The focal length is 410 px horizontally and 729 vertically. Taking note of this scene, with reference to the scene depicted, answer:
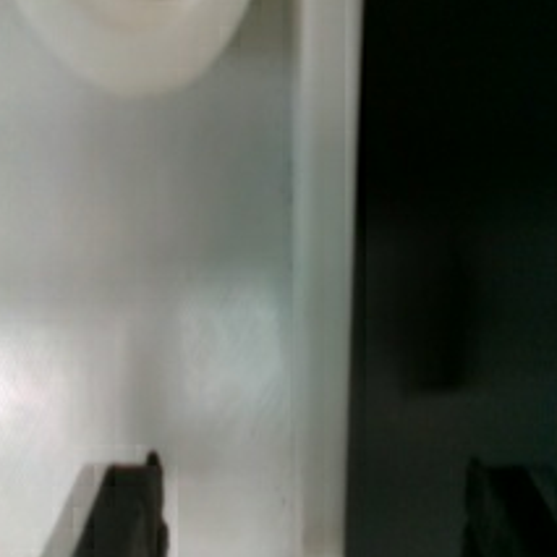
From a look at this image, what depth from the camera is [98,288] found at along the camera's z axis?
8.8cm

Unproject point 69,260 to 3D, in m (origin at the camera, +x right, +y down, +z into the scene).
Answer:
(-0.043, -0.002, 0.086)

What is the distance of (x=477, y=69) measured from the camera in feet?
0.268

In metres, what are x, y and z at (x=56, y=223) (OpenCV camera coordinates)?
(-0.045, -0.006, 0.084)

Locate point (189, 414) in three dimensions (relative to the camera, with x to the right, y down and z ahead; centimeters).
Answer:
(-2.0, 1.8, 9.6)

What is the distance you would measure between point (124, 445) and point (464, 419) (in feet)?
0.265

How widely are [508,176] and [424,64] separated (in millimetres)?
24

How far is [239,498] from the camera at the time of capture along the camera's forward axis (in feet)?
0.333

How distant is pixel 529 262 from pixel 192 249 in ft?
0.243

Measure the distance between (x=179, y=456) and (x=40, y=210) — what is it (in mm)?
42

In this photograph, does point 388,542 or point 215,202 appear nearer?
point 215,202

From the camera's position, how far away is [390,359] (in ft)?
0.311

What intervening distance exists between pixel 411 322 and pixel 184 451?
0.055m

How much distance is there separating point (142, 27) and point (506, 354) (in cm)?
8.8

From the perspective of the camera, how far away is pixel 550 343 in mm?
96

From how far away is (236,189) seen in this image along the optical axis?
0.084 meters

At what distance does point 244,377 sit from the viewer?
0.309ft

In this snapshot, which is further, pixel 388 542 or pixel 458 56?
pixel 388 542

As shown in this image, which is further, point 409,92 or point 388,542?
point 388,542

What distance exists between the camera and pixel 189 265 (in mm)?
88

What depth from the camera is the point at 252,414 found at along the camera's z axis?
9.6 centimetres
